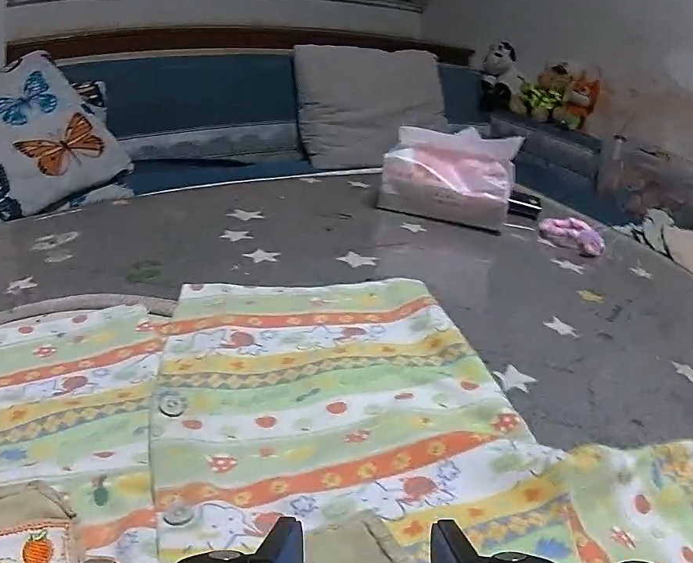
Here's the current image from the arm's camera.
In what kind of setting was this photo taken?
The photo was taken indoors, in a room with a sofa behind a covered surface.
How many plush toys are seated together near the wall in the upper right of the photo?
Three plush toys
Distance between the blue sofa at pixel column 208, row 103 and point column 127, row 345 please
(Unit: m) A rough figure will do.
The distance is about 1.7 m.
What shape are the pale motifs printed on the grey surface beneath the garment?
Five-pointed stars
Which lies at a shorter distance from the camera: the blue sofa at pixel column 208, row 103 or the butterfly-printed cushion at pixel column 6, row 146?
Closer: the butterfly-printed cushion
